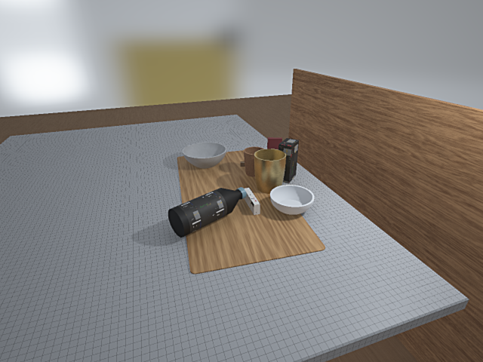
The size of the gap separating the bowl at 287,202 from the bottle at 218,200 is 2.4 inches.
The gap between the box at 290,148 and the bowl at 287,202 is 3.4 inches.
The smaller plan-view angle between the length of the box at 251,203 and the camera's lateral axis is 73 deg.
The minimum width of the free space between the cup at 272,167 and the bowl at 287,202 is 1.0 inches.
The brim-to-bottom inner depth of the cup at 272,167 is 4.0 inches.
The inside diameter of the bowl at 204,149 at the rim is 5.6 inches.
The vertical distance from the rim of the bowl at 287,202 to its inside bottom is 1.3 inches.
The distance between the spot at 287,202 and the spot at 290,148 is 6.4 inches.
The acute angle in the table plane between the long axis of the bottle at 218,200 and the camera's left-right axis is 42 deg.
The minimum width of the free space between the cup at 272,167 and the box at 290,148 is 0.5 inches.
